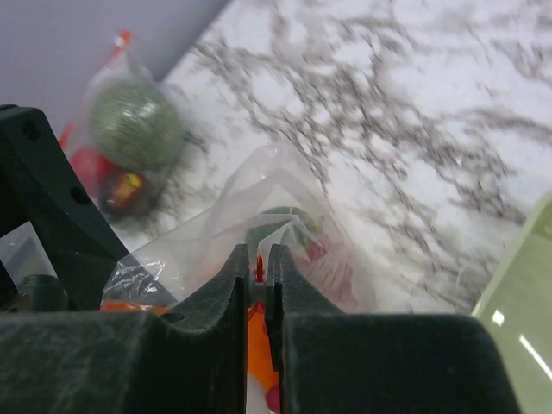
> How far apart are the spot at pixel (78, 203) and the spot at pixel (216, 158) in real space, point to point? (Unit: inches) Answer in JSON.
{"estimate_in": 13.2}
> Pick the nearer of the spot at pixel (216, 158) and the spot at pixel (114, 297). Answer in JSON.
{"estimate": "spot at pixel (114, 297)"}
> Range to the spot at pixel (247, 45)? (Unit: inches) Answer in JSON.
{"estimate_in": 20.7}
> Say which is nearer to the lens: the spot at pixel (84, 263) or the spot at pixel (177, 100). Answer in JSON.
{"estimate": "spot at pixel (84, 263)"}
